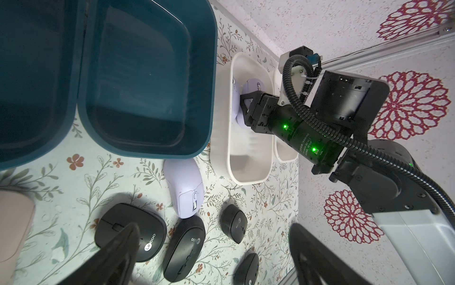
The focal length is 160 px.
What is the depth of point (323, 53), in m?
0.579
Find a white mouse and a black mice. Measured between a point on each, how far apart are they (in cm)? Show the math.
White mouse: pixel (182, 173), depth ≈ 25.8 cm
Black mice: pixel (188, 236), depth ≈ 26.5 cm
Difference across the image ≈ 10.0 cm
Depth difference = 26.5 - 25.8 = 0.7 cm
Straight-line distance = √(difference across the image² + depth difference²) = √(10.0² + 0.7²) = 10.0 cm
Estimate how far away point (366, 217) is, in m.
0.564
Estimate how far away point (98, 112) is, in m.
0.209
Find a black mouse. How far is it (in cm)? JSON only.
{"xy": [250, 261], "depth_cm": 39.4}
